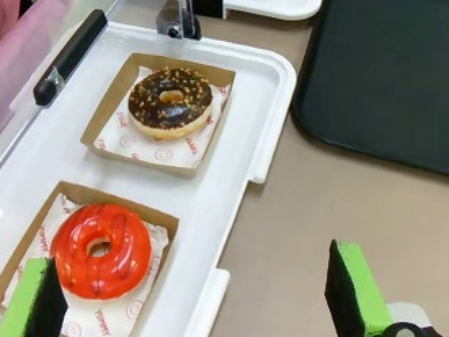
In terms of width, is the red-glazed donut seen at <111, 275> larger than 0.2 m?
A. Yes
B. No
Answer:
B
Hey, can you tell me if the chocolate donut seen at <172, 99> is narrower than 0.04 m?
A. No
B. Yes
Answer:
A
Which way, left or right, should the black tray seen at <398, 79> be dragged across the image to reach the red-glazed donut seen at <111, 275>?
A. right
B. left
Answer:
B
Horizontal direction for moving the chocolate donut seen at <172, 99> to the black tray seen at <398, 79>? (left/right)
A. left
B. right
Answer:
B
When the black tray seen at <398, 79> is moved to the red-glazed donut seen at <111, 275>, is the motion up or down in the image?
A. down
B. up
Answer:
A
